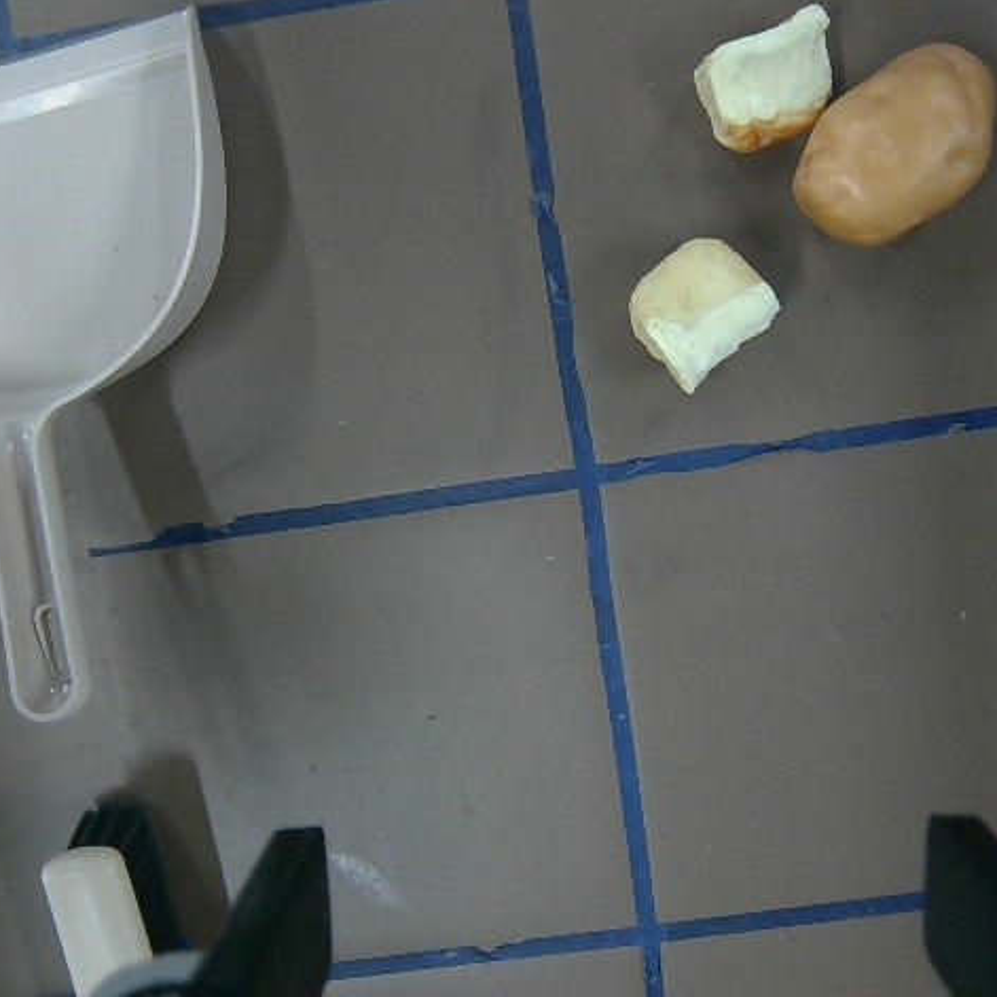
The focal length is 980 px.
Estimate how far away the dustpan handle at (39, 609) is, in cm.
41.7
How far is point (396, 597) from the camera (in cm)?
48.8
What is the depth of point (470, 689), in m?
0.492
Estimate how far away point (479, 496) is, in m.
0.481
